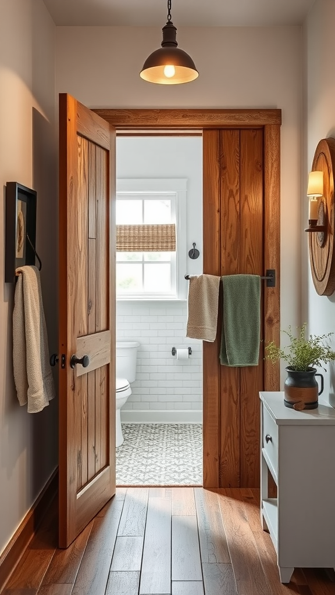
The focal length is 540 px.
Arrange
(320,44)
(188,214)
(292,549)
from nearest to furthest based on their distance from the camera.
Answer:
(292,549), (320,44), (188,214)

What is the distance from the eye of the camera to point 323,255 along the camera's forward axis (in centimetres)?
254

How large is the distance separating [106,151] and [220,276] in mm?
972

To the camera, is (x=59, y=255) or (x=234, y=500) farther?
(x=234, y=500)

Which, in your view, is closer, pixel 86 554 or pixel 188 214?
pixel 86 554

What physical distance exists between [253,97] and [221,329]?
1.37m

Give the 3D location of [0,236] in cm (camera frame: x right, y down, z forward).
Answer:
(-67, -24, 218)

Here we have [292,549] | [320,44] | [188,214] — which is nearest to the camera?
[292,549]

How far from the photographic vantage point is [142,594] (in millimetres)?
2098

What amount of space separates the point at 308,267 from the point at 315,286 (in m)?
0.33

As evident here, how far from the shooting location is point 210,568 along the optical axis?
2297 mm

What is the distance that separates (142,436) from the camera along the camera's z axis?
4305 millimetres

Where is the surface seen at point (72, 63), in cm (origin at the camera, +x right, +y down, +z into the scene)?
(-56, -137, 316)

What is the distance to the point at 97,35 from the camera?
10.3 feet

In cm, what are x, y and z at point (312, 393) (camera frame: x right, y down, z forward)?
(63, 41, 234)

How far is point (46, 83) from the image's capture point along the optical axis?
2.95 metres

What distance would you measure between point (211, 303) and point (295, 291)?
49 cm

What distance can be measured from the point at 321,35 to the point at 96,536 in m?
2.72

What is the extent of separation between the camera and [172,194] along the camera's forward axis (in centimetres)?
457

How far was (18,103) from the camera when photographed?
2420mm

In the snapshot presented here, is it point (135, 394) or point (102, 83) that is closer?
point (102, 83)

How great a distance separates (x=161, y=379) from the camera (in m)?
4.59

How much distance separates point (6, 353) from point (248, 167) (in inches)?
70.9
